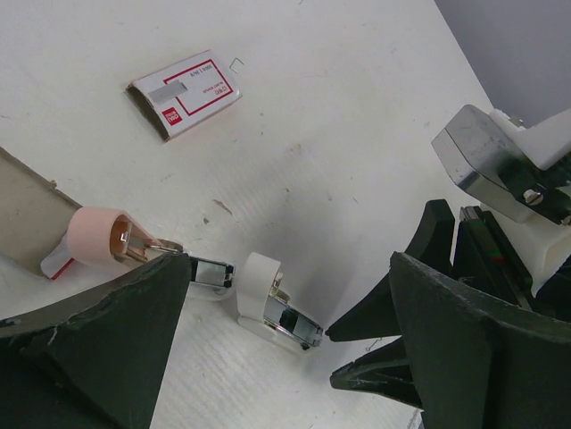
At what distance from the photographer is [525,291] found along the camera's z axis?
0.152 meters

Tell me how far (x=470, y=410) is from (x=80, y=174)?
0.204 meters

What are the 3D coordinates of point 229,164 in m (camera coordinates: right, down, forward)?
(-0.040, -0.037, 0.247)

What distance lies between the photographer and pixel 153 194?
0.695 feet

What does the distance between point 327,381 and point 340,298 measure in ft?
0.198

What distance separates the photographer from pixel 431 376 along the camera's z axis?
105 millimetres

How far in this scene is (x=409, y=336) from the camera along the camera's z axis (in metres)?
0.124

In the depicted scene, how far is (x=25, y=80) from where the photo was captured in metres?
0.187

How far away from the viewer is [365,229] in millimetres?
310

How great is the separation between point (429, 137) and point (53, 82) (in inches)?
14.52

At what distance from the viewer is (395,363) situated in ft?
0.622

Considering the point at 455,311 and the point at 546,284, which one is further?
the point at 546,284

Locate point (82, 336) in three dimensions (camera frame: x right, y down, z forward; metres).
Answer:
(-0.045, 0.026, 0.077)

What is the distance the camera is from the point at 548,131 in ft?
0.392

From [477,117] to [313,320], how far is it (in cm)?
17.3

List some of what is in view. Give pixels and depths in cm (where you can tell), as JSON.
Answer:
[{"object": "white table", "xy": [357, 107], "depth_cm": 34.5}, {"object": "tiny pink-and-white hinged plastic stapler", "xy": [268, 299]}]

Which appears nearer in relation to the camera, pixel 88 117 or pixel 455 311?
pixel 455 311

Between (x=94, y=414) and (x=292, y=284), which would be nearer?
(x=94, y=414)
